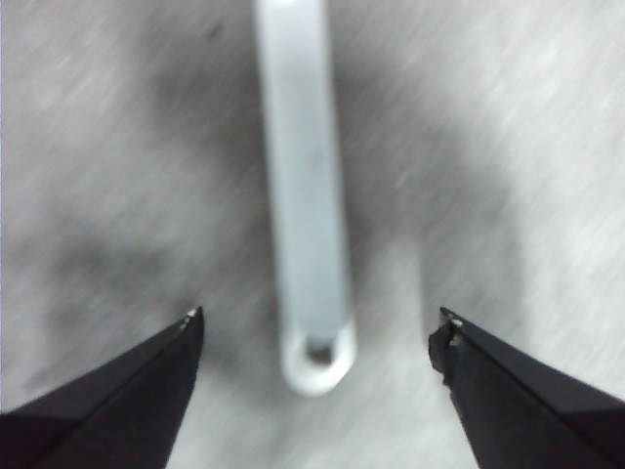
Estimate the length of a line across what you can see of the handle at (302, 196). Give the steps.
Real span ≈ 2.4 cm
Edge pixels: (270, 199), (343, 193)
Apparent span = √((343 - 270)² + (199 - 193)²) = 73 px
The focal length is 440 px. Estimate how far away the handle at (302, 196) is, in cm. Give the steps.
Depth = focal length × real span / apparent span = 440 × 2.4 / 73 = 14.5 cm
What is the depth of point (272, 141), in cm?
14.4
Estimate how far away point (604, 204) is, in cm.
15.7
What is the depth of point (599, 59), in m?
0.16
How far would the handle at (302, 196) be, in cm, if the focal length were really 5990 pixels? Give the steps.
Depth = focal length × real span / apparent span = 5990 × 2.4 / 73 = 196.9 cm
